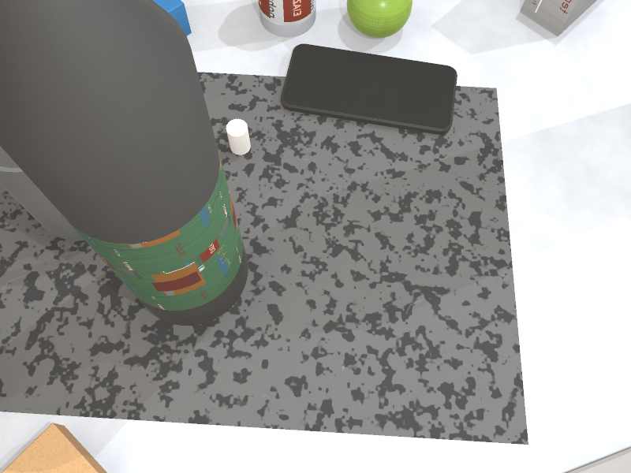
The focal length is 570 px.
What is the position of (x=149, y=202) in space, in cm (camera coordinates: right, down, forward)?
(-7.4, -1.5, 25.2)

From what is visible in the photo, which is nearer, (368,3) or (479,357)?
(479,357)

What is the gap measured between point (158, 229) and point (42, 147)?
77 mm

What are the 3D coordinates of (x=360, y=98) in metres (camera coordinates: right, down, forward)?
(0.040, -0.123, 0.502)

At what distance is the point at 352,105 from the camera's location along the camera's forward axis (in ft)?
1.635

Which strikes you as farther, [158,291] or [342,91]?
[342,91]

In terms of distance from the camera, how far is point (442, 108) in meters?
0.498

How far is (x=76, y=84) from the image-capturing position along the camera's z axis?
0.640 feet

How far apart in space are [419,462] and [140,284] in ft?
0.727

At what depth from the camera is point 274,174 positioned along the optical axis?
1.569 feet

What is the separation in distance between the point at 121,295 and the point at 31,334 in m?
0.070

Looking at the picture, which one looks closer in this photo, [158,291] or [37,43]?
[37,43]

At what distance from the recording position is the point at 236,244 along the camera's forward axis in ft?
1.232

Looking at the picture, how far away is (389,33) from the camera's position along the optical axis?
51.9 centimetres

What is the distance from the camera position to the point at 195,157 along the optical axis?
25.6cm

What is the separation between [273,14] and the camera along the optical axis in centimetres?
51.8

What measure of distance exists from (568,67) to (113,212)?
0.454m
